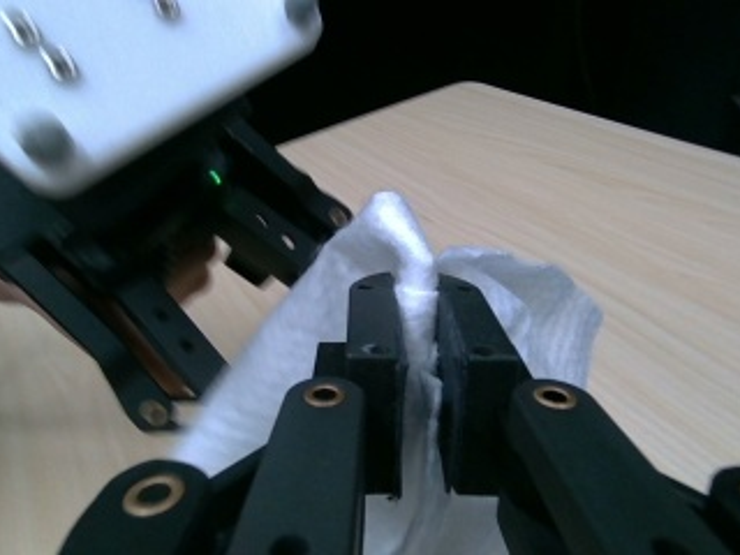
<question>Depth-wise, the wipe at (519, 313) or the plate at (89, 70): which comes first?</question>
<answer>the plate</answer>
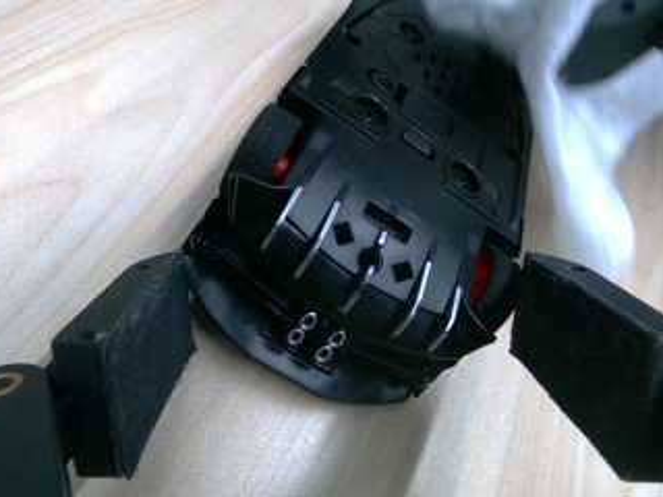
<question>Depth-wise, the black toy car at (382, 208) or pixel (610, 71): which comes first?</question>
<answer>the black toy car at (382, 208)</answer>
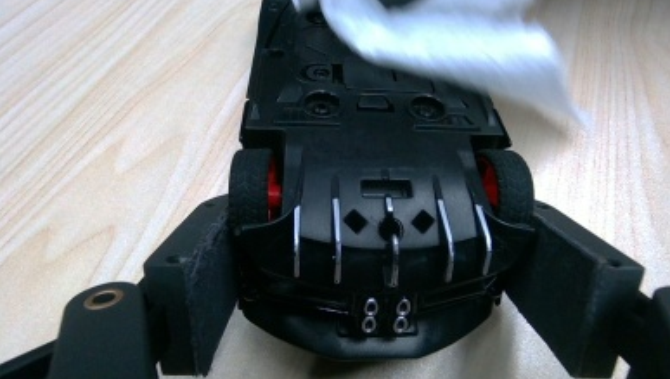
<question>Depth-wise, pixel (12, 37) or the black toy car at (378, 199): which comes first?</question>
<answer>the black toy car at (378, 199)</answer>
